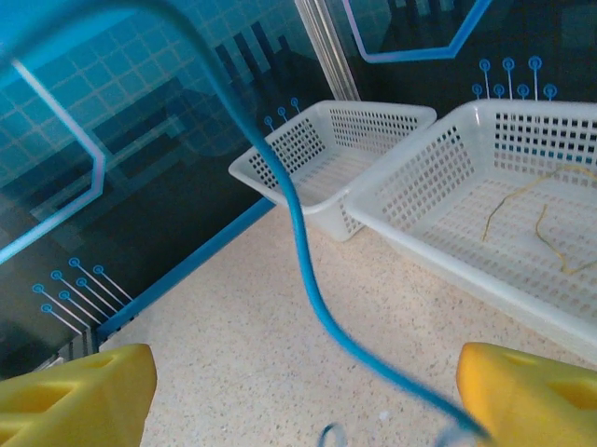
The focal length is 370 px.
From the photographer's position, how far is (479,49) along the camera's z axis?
0.531 meters

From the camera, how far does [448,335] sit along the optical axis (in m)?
0.389

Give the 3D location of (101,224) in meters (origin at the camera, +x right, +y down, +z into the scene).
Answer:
(-0.365, -0.004, 0.666)

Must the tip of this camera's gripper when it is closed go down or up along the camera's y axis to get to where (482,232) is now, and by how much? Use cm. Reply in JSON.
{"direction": "up", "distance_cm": 2.8}

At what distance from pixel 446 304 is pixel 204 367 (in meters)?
0.331

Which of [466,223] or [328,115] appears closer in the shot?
[466,223]

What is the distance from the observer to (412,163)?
1.615 ft

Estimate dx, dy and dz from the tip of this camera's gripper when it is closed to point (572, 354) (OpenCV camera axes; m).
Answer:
(0.244, 0.080, 0.232)

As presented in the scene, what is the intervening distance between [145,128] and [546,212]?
2.088ft

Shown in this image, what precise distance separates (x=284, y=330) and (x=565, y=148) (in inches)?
16.40

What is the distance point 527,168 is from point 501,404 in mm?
500

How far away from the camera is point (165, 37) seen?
2.046 feet

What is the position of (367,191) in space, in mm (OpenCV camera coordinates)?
(88, -46, 471)

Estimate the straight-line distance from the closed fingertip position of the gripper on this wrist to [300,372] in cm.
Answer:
36.9

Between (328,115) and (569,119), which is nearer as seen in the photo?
(569,119)

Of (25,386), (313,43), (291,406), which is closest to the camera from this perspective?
(25,386)

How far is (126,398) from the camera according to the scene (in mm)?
82

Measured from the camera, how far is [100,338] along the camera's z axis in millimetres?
691

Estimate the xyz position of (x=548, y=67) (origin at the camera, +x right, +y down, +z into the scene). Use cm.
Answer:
(32.7, -21.0, 47.4)

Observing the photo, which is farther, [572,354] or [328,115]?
[328,115]

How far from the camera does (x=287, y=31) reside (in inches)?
28.70

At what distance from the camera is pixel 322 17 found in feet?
2.386

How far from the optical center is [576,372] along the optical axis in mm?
72

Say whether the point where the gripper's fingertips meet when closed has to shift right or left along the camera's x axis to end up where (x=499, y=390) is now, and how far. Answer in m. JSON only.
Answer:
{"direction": "right", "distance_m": 0.040}

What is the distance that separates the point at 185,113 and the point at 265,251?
30.1 centimetres

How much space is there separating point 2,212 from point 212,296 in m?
0.364

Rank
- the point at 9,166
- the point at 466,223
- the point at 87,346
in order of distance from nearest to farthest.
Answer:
the point at 466,223 → the point at 9,166 → the point at 87,346
